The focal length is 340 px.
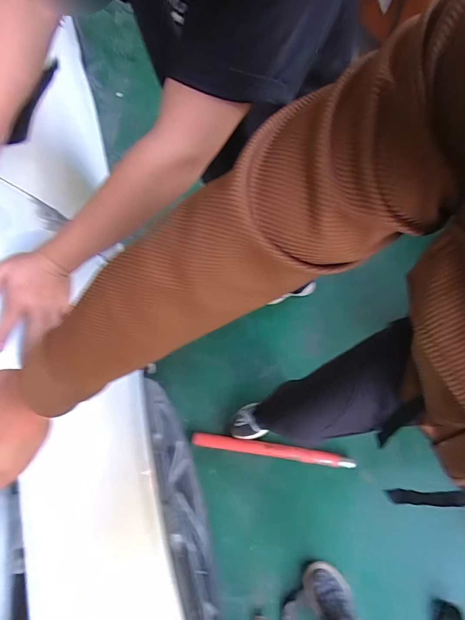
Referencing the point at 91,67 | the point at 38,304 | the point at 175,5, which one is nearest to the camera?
the point at 175,5

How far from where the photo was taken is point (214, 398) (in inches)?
52.22

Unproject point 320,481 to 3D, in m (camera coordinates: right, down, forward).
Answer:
(0.291, 0.568, 1.143)

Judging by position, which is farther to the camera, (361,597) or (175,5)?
(361,597)

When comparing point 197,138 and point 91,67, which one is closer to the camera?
point 197,138

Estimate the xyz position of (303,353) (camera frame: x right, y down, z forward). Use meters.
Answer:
(0.268, 0.165, 1.297)

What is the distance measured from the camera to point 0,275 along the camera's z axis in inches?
16.89

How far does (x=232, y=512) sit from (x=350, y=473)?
1.345 feet

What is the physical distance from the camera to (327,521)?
1111mm

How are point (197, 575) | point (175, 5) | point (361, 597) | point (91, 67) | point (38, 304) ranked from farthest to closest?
point (91, 67)
point (361, 597)
point (197, 575)
point (38, 304)
point (175, 5)

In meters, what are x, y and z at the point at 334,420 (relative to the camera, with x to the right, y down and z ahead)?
(0.198, 0.214, 0.667)

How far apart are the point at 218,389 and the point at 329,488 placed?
0.507m

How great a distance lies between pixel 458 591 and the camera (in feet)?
3.372

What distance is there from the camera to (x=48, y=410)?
13.20 inches

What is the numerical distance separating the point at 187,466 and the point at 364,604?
0.656m

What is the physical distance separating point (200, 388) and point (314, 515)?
573 mm

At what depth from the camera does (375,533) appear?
1.096 meters

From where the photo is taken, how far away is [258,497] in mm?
1139

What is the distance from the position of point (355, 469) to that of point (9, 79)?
4.237 ft

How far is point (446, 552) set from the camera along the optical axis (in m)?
1.066

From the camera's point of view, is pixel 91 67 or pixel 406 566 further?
pixel 91 67

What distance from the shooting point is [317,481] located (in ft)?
3.753

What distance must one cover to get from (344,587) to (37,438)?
3.488 feet
